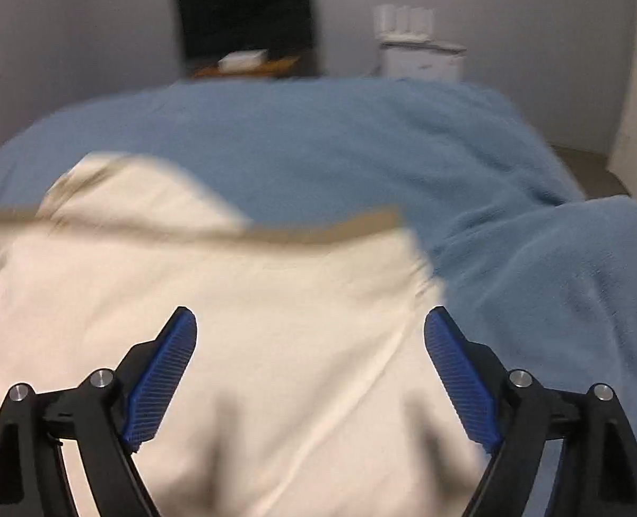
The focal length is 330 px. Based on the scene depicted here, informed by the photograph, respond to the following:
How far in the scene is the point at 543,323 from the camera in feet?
0.705

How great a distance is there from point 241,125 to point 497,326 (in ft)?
1.794

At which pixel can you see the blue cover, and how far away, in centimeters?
(552, 263), 23.4 centimeters

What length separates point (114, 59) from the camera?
146.3 centimetres

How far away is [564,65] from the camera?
1.119 metres

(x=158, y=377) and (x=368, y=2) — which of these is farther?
(x=368, y=2)

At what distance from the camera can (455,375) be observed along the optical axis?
8.6cm

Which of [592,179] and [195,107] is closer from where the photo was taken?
[195,107]

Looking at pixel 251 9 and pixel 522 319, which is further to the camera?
pixel 251 9

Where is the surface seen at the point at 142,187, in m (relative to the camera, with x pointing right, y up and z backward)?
(-0.178, 0.068, -0.293)

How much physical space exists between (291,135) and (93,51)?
6.521ft

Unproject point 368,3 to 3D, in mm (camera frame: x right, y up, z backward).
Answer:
(235, 1145, -1145)

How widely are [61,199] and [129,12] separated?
185.2 cm

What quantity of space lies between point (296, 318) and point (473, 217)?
0.774ft

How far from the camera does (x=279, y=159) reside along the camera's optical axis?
1.583 ft

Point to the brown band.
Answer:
(325, 233)

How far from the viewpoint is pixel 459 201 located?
0.375 meters

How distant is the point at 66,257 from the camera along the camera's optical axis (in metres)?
0.251

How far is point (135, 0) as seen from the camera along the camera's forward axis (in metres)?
1.207
